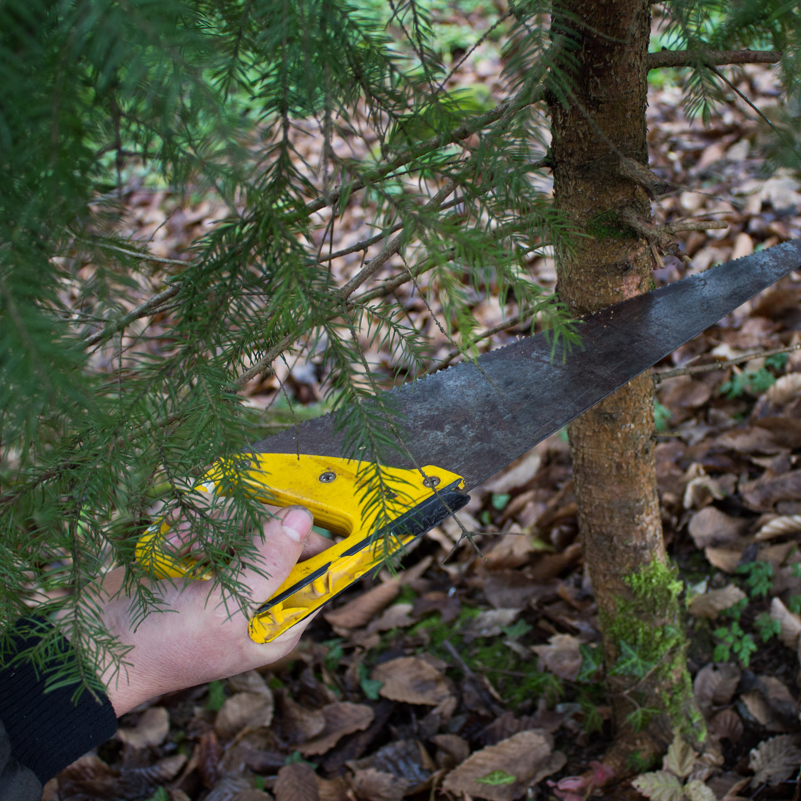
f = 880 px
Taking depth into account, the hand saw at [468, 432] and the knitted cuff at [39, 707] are 30.3 centimeters apart.
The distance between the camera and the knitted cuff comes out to 52.6 centimeters.
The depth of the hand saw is 55.8 centimeters.
